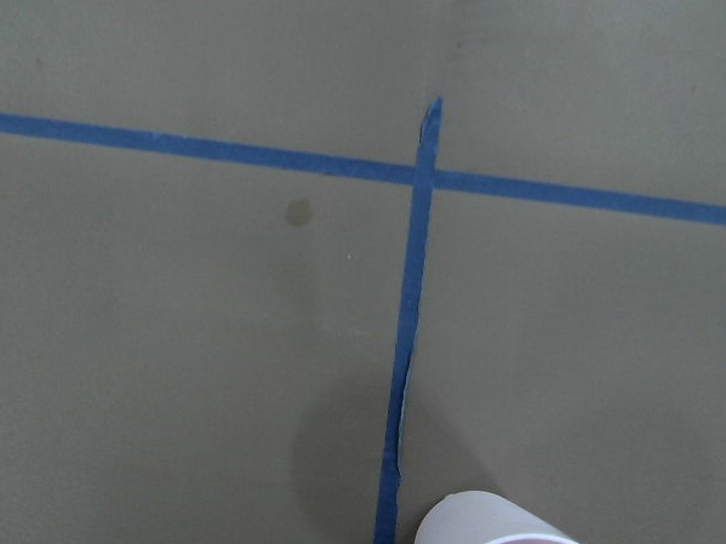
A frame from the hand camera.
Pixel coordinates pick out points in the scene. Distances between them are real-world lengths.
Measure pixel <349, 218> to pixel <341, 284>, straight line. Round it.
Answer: Around 3cm.
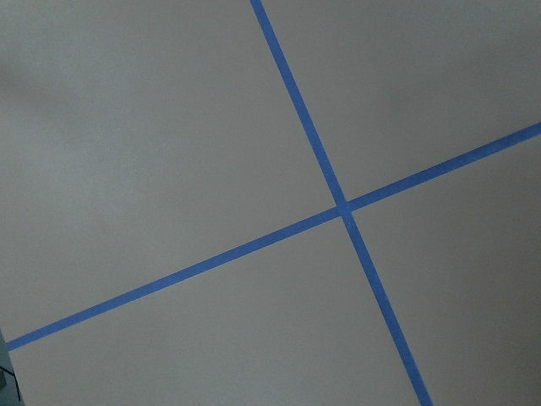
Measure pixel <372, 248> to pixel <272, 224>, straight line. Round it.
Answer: Around 9cm.
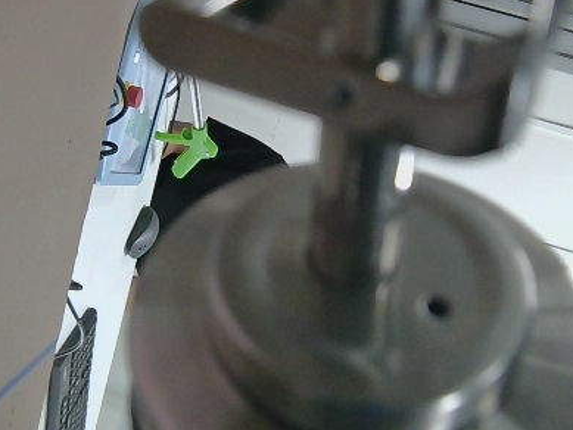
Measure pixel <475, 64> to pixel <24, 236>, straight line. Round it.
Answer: Around 46cm.
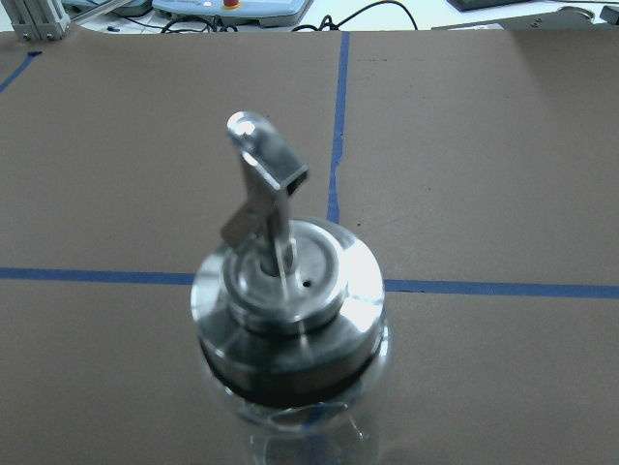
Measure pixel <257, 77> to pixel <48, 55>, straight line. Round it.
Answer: Around 28cm.
